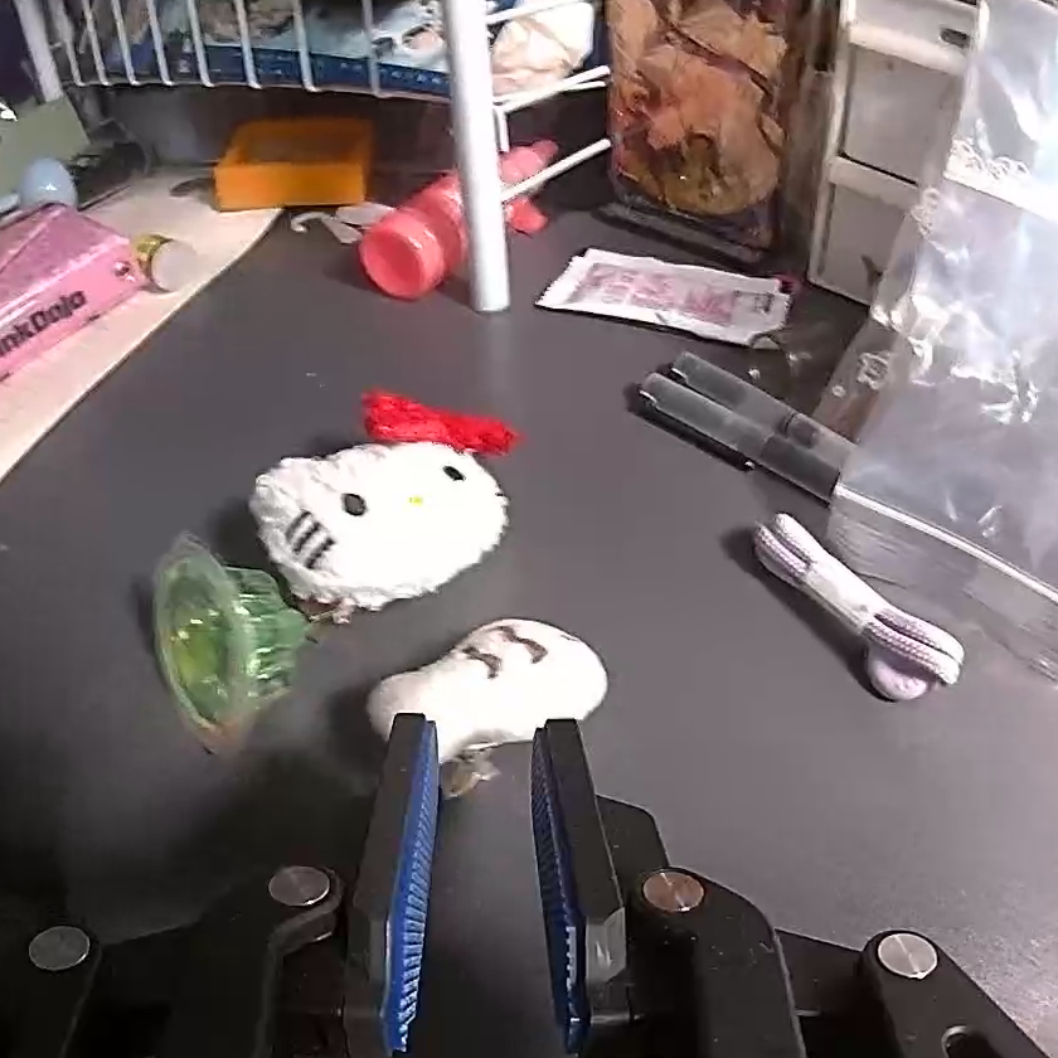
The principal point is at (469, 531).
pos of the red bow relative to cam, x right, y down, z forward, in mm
[-19, -31, 185]
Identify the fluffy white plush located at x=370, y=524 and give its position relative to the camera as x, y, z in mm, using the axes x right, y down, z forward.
[-21, -4, 161]
